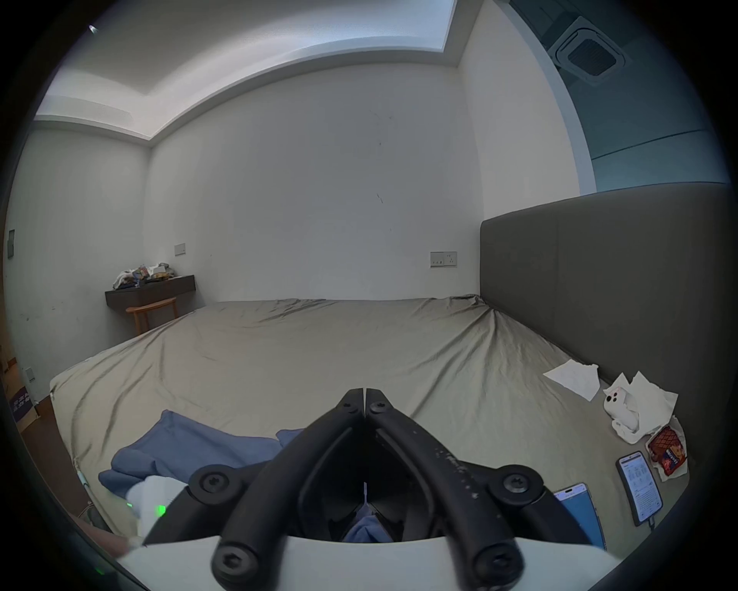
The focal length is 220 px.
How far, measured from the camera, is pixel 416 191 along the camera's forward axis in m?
1.262

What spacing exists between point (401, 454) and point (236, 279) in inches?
69.28

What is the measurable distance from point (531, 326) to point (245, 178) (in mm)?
1972

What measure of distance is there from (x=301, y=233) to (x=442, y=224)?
0.916 metres

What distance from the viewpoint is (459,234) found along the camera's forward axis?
1.291 meters

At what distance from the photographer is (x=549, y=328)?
1.976ft

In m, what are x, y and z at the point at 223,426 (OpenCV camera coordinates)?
(-0.303, 0.271, 0.336)

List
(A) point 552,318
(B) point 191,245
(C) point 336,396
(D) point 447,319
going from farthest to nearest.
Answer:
(B) point 191,245 > (D) point 447,319 > (A) point 552,318 > (C) point 336,396

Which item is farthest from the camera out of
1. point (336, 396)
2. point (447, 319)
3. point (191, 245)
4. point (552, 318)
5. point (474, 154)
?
point (191, 245)

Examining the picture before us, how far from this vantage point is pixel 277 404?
42.9cm

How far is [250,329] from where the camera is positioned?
35.84 inches

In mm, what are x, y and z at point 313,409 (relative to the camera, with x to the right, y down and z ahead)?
(-120, 245, 420)

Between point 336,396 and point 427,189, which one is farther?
point 427,189

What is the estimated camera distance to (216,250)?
144.7cm

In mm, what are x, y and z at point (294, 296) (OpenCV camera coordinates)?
(-518, 4, 1461)

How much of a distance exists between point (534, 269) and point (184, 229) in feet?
8.102

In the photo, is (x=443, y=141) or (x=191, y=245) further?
(x=191, y=245)

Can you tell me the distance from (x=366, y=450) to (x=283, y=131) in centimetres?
182.2

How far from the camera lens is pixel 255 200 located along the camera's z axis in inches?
53.01

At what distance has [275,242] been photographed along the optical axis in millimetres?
1397

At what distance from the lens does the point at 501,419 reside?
13.36 inches

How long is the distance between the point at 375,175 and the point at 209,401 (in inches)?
55.52
